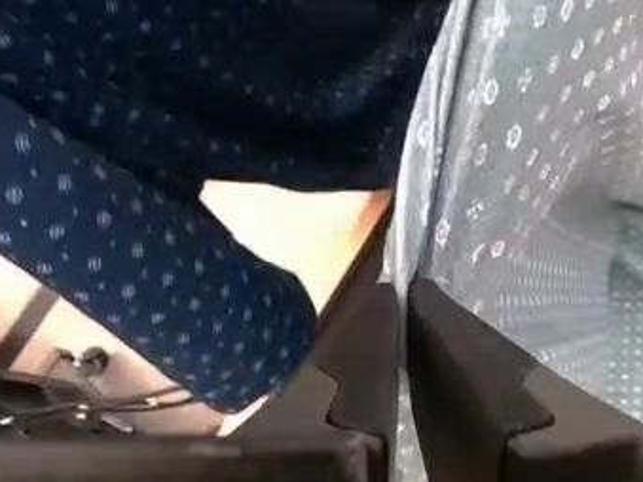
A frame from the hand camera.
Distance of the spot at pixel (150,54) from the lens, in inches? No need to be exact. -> Around 11 in.
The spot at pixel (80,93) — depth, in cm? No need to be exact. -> Around 26 cm.
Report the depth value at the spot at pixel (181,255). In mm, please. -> Around 266 mm.
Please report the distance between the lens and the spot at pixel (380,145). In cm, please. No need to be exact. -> Around 42 cm.
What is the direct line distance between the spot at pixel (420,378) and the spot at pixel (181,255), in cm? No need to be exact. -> Around 19 cm.
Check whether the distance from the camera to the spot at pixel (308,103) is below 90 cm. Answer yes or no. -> Yes.
